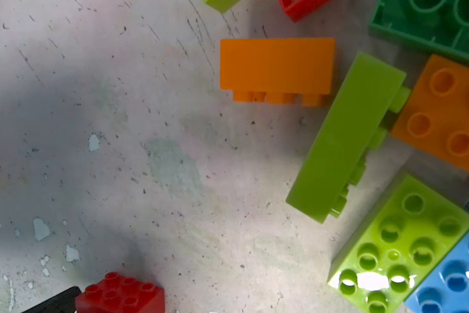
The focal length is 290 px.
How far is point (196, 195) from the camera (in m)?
0.184
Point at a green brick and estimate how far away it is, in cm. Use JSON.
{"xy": [413, 226], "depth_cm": 12.5}
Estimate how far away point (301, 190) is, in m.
0.125
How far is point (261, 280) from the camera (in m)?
0.181
